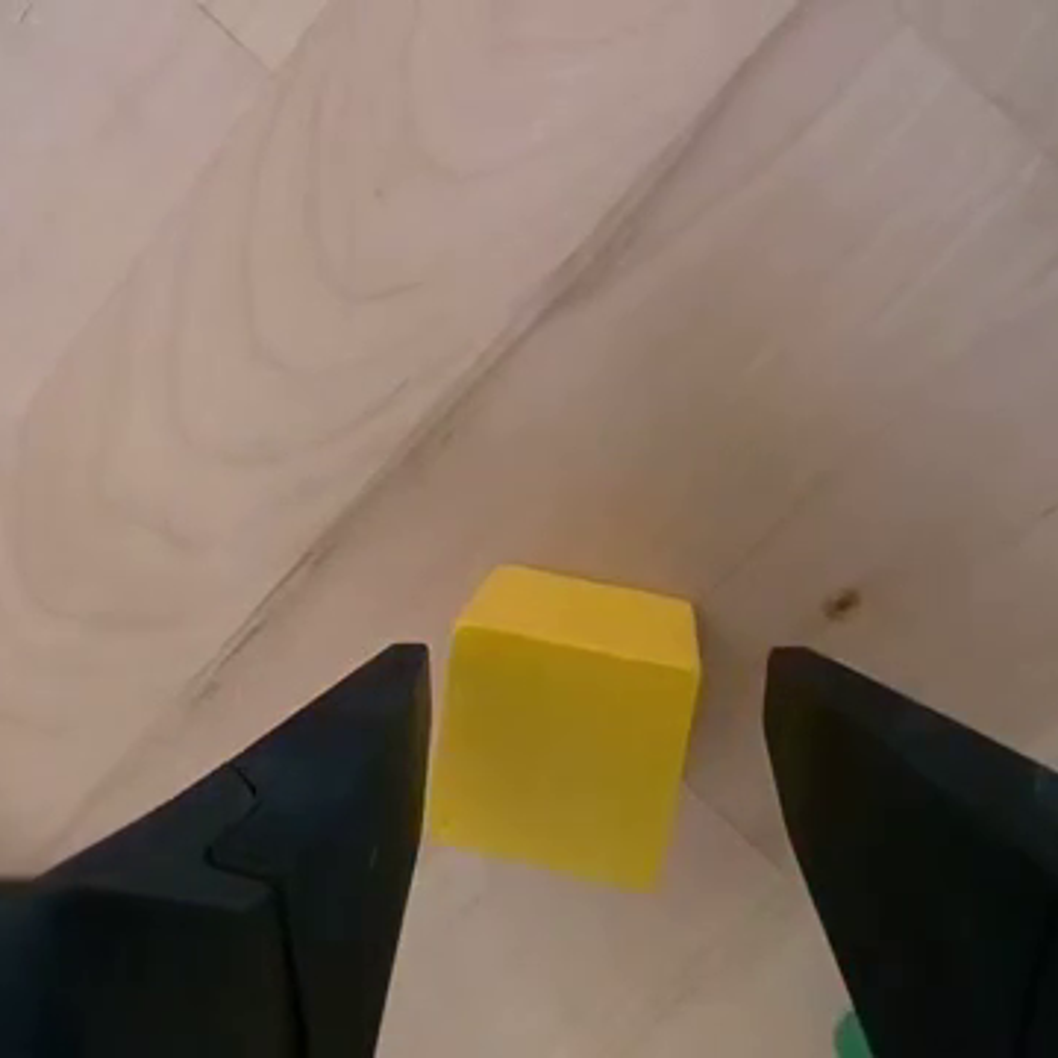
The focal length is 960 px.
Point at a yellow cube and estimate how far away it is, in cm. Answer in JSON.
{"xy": [571, 721], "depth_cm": 10.7}
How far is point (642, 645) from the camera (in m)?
0.109
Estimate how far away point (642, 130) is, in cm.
12.3
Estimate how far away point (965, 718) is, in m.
0.132
